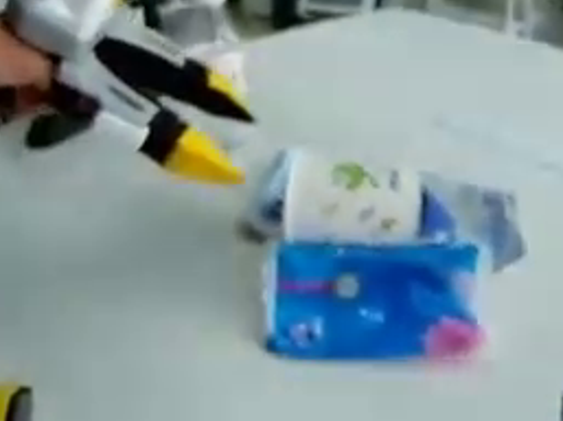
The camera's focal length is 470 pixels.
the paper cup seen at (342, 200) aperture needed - 1.8 inches
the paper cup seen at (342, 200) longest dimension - 3.2 inches
